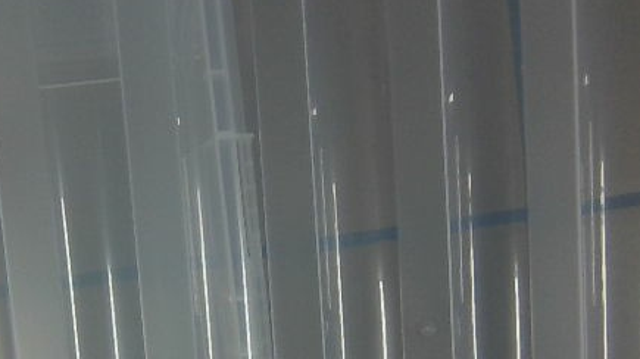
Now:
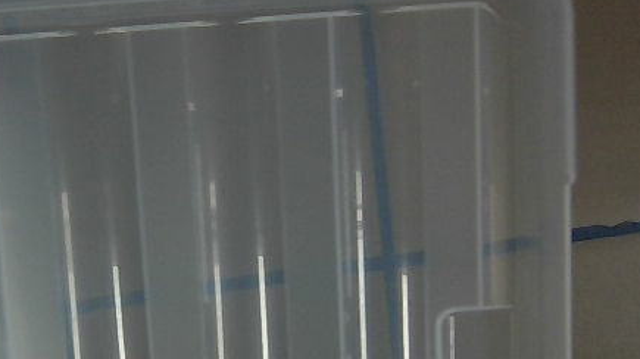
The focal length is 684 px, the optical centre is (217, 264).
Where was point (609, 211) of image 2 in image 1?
out of view
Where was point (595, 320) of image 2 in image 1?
out of view
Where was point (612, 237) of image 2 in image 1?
out of view
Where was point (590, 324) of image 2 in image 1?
out of view
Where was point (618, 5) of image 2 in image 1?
out of view
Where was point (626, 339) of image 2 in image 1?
out of view
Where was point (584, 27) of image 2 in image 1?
out of view
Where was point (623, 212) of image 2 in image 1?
out of view
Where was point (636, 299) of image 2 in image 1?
out of view
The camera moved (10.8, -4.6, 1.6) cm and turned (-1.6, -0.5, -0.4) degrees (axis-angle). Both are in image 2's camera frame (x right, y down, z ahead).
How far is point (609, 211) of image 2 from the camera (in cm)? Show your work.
In image 1: out of view, so can't triangulate
Depth by eye ~ 49.3 cm
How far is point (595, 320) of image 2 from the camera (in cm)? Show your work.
In image 1: out of view, so can't triangulate
Depth by eye ~ 50.3 cm
